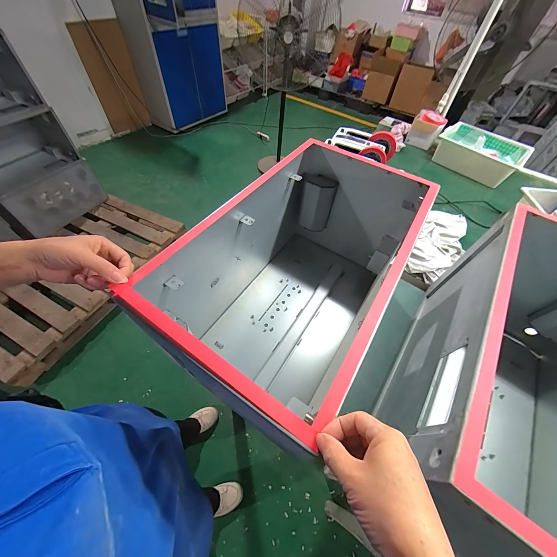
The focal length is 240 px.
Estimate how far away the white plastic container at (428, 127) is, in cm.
129.6
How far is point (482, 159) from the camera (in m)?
1.11
